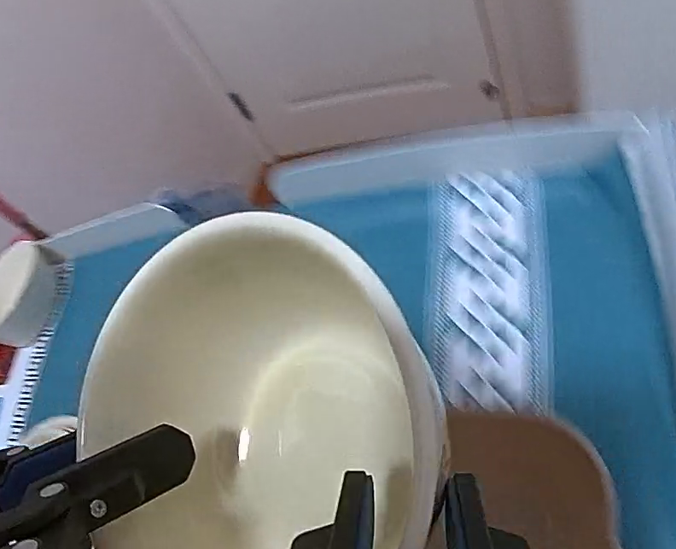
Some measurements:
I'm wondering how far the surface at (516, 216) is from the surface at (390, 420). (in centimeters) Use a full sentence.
The surface at (516, 216) lies at a distance from the surface at (390, 420) of about 22 centimeters.

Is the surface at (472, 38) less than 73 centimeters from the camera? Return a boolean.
False

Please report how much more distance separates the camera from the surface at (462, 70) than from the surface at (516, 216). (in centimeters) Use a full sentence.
The depth offset of the surface at (462, 70) relative to the surface at (516, 216) is 99 centimeters.

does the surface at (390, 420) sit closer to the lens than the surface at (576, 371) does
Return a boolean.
True

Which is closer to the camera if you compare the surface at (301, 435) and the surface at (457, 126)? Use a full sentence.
Of the surface at (301, 435) and the surface at (457, 126), the lower depth value goes to the surface at (301, 435).

